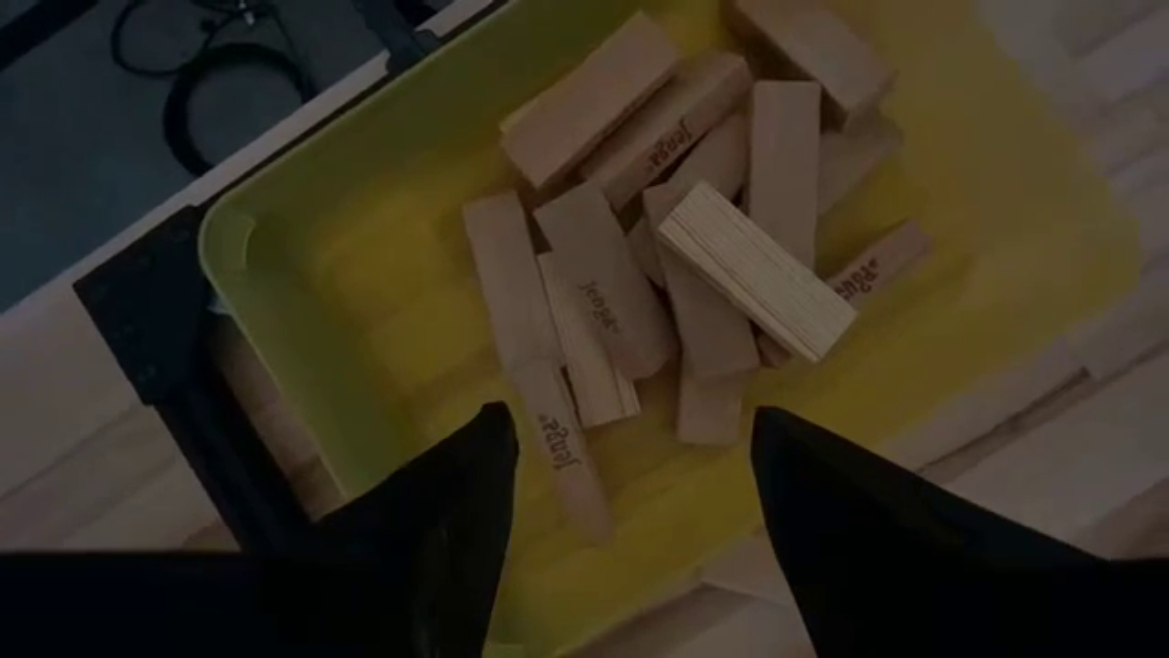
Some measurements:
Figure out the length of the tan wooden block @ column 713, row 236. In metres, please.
I'd put the tan wooden block @ column 713, row 236 at 0.071 m.
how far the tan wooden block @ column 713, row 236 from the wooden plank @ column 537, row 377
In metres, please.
It comes to 0.081 m.
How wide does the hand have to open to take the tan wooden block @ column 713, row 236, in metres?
About 0.025 m.
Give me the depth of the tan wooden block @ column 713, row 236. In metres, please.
Somewhere near 0.206 m.
